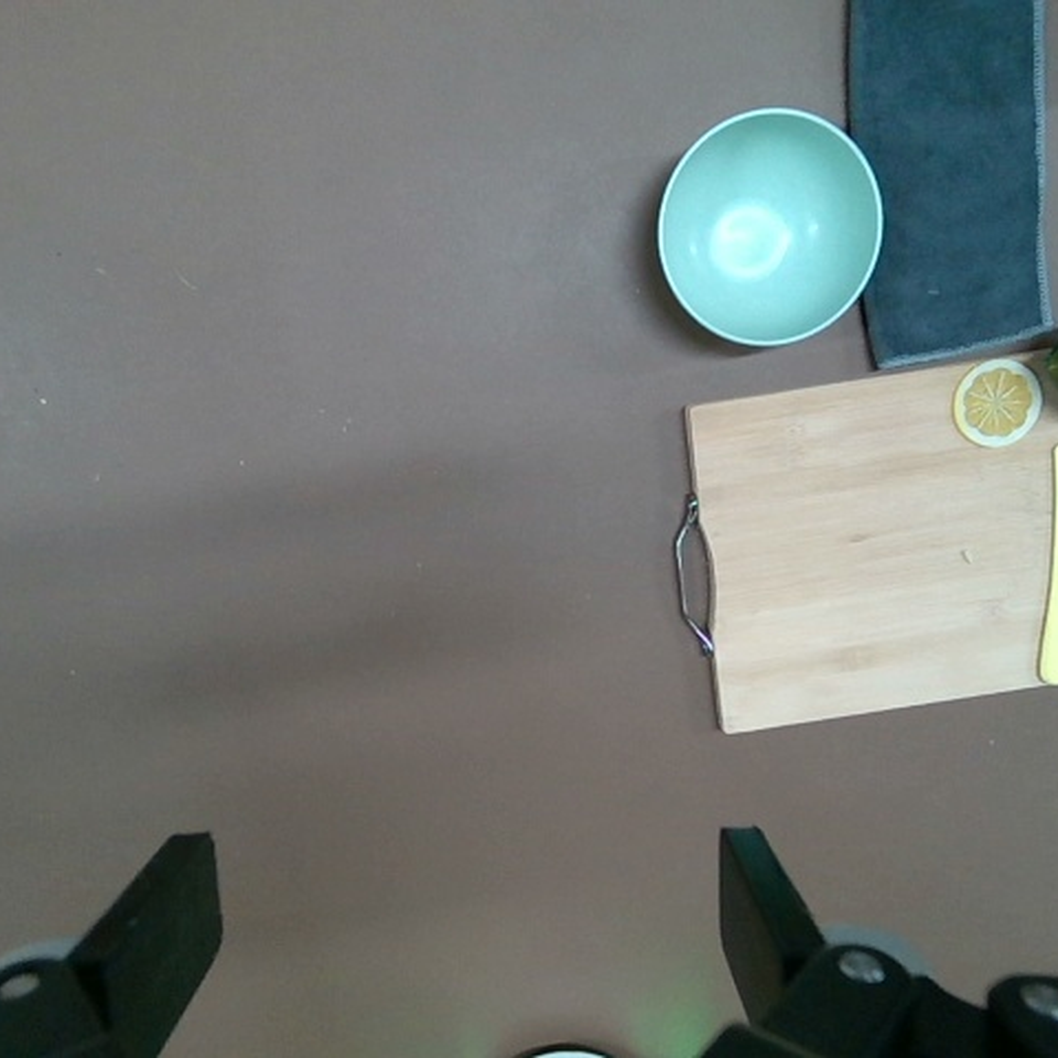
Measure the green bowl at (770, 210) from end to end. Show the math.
Real size ≈ 13.5 cm
Edge pixels: (771, 109), (771, 344)
Size in pixels = 344 − 109 = 235 px
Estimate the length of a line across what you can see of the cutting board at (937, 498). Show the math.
Real size ≈ 23.5 cm
Edge pixels: (918, 371), (967, 696)
Size in pixels = √((967 − 918)² + (696 − 371)²) = 329 px
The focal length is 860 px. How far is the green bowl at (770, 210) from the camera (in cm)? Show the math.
Depth = focal length × real size ÷ size in pixels = 860 × 13.5 ÷ 235 = 49.4 cm
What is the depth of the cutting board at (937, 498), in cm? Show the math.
Depth = focal length × real size ÷ size in pixels = 860 × 23.5 ÷ 329 = 61.4 cm
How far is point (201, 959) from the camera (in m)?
0.142
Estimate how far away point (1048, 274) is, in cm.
55.6
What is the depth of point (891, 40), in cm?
52.1
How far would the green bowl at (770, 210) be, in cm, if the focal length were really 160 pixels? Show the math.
Depth = focal length × real size ÷ size in pixels = 160 × 13.5 ÷ 235 = 9.2 cm
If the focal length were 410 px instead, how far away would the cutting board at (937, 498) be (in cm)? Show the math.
Depth = focal length × real size ÷ size in pixels = 410 × 23.5 ÷ 329 = 29.3 cm
